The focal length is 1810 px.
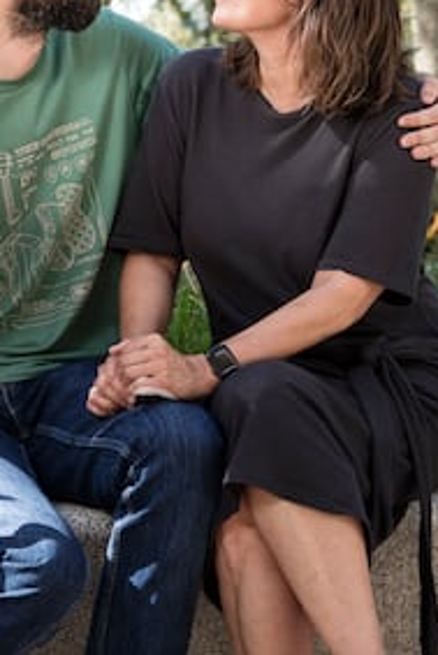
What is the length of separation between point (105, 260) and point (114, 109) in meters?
0.27

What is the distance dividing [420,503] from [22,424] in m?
0.68

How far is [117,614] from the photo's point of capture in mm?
2784

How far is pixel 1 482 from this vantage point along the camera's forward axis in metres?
2.83

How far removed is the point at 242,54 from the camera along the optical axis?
10.2 feet

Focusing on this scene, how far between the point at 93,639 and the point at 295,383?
51 cm

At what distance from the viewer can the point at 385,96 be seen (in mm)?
2967

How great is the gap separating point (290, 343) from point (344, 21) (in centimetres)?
53

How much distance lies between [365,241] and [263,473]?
0.44m

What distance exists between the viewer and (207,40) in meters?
20.8

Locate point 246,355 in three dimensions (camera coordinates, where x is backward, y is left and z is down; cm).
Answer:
(-289, -4, 4)

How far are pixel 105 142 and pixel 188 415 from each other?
63cm

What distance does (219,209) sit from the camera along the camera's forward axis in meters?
3.04

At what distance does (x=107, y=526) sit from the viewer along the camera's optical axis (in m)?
2.98

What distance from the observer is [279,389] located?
9.01 ft

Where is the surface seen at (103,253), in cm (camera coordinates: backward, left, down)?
(-318, 20, -13)

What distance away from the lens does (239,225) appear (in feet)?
9.91

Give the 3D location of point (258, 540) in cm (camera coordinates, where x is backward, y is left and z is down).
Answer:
(-278, -6, 33)
